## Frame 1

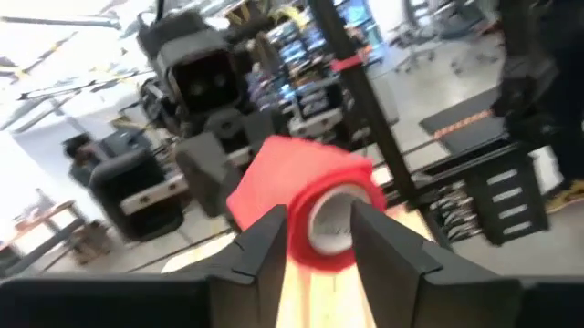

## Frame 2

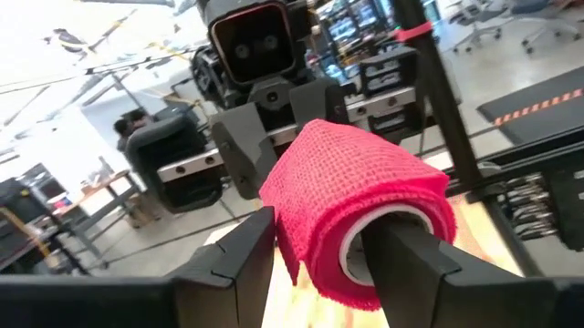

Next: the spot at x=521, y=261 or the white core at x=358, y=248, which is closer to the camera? the white core at x=358, y=248
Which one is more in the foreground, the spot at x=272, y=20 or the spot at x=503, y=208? the spot at x=272, y=20
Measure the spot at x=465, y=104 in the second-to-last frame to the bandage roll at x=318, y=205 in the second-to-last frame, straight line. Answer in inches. 128.6 inches
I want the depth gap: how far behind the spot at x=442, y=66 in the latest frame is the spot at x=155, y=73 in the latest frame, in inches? 166.2 inches
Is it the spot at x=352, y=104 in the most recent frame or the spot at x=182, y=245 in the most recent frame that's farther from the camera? the spot at x=182, y=245 in the most recent frame
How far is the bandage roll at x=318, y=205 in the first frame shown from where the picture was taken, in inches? 4.5 inches
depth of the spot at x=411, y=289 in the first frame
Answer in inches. 2.6 inches
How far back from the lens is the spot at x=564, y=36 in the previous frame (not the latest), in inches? 18.6 inches
